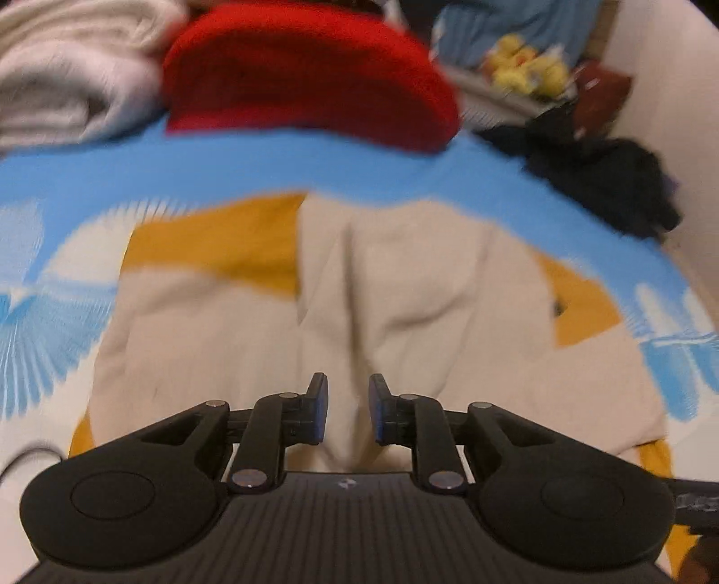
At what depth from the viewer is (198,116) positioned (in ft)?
1.484

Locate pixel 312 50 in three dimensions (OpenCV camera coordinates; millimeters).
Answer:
(-55, -364, 386)

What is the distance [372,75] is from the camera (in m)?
0.427

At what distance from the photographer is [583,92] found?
0.934m

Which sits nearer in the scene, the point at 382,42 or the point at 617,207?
the point at 382,42

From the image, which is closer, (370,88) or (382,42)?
(382,42)

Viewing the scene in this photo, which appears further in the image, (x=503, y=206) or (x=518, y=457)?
(x=503, y=206)

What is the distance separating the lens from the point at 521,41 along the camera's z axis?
2.889ft

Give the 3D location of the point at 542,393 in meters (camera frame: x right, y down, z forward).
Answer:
(0.165, 0.081, 0.245)

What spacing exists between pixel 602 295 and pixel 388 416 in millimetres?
444

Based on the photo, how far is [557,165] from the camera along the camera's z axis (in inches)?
27.41

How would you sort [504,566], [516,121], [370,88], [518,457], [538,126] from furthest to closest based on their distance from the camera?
[516,121] > [538,126] > [370,88] > [518,457] > [504,566]

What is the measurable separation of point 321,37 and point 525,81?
0.913 meters

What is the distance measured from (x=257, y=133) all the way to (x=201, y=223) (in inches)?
11.19

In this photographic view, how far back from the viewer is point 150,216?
30.5 centimetres

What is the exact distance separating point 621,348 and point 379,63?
0.520 metres

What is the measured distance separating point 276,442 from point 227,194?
348 millimetres

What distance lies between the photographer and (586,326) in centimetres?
32.0

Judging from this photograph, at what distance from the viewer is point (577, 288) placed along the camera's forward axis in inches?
14.34

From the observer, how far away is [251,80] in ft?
1.380

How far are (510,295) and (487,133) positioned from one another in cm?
66.5

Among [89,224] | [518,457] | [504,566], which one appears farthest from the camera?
[89,224]

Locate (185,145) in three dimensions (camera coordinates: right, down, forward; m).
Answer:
(-0.255, -0.238, 0.430)
